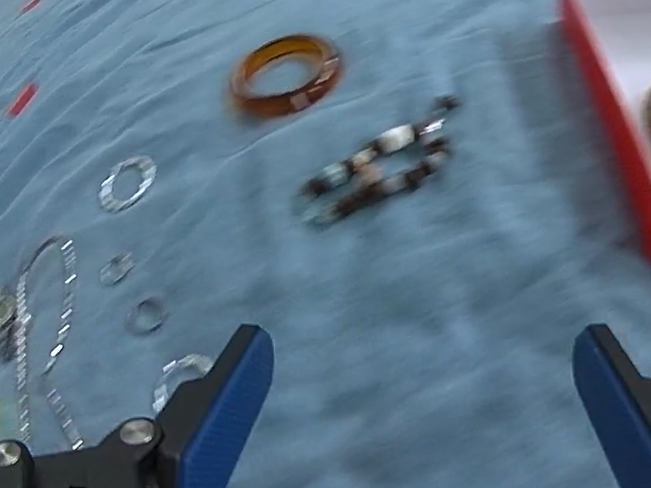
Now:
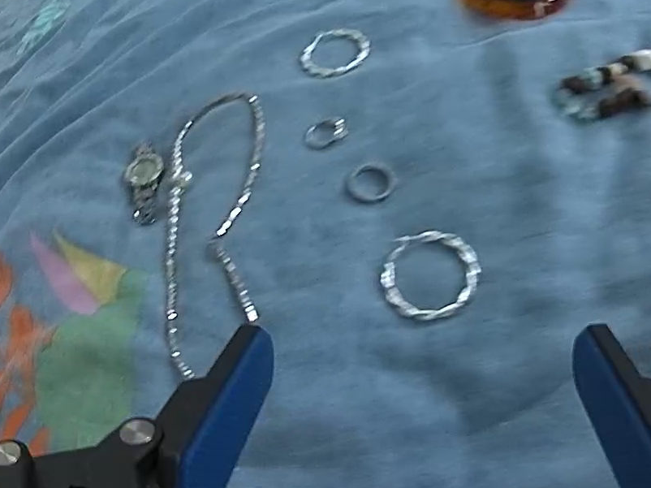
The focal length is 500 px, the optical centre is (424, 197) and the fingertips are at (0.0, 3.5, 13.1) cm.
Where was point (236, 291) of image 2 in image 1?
[61, 418]
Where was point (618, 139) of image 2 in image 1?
[355, 239]
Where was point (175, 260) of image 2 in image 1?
[24, 392]
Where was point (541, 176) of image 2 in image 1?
[274, 294]
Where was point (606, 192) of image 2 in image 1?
[337, 301]
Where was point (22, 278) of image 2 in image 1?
out of view
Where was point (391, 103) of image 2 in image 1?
[163, 232]
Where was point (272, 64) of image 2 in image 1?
[83, 201]
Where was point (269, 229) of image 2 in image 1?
[79, 363]
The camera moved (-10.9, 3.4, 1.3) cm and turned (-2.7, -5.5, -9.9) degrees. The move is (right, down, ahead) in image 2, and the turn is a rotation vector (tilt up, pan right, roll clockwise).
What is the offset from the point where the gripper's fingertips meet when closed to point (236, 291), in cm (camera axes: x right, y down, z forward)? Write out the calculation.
Match in image 1: (61, 418)
Lens distortion: too large to triangulate
Estimated depth ≈ 21.1 cm
Right of the camera ≈ -8.5 cm
Down from the camera ≈ 4.2 cm
Offset = (right, down, depth) - fingertips = (-8.5, 4.2, 21.1) - (0.0, 3.5, 13.1) = (-8.5, 0.7, 8.0) cm
Would closing now pinch that exact spot? no
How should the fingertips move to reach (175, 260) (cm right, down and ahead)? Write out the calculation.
Match in image 1: (24, 392)
Lens distortion: too large to triangulate
Estimated depth ≈ 22.3 cm
Right of the camera ≈ -12.3 cm
Down from the camera ≈ 3.1 cm
Offset = (right, down, depth) - fingertips = (-12.3, 3.1, 22.3) - (0.0, 3.5, 13.1) = (-12.3, -0.4, 9.2) cm
Would closing now pinch that exact spot? no
